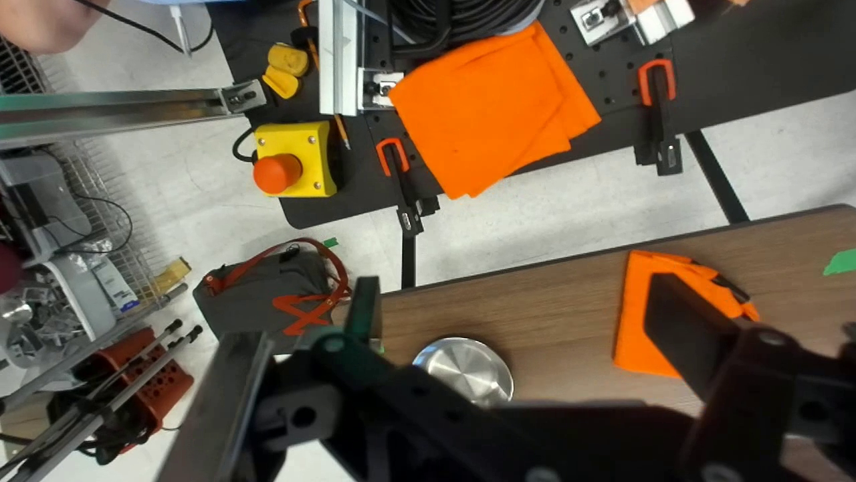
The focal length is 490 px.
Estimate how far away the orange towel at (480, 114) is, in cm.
48.7
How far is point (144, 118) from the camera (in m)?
0.437
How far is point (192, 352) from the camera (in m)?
1.742
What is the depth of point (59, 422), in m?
1.218
